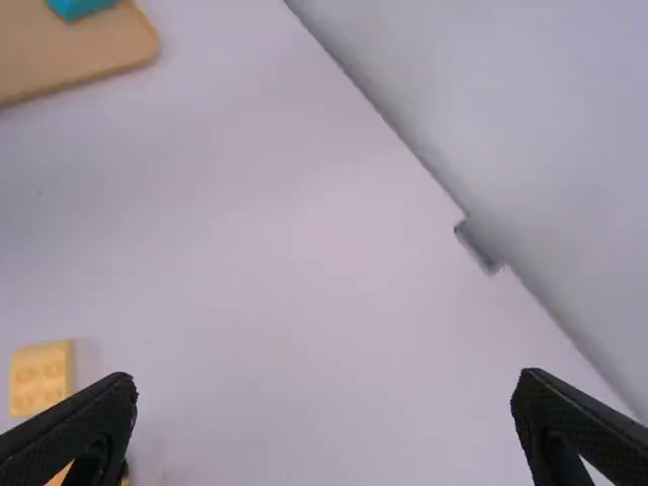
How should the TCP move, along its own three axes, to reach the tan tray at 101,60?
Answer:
Move the gripper 22.3 centimeters to the left, 7.0 centimeters up and 35.8 centimeters forward.
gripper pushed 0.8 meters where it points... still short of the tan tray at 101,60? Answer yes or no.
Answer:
no
